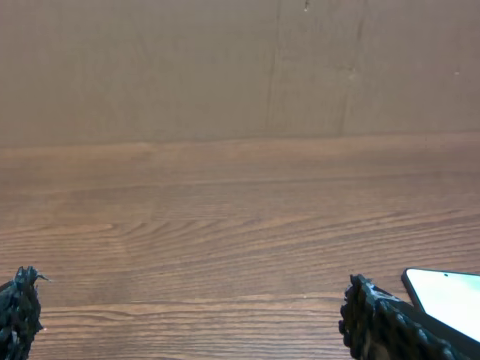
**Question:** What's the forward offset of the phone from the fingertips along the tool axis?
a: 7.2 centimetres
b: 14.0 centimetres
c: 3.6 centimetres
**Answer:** b

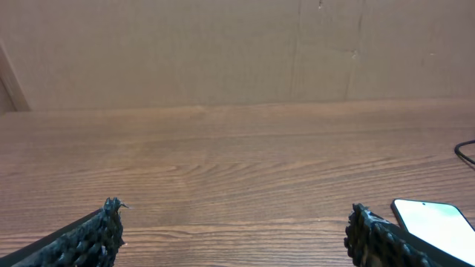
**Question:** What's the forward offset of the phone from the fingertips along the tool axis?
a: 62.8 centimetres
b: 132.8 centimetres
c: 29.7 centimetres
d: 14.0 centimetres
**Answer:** d

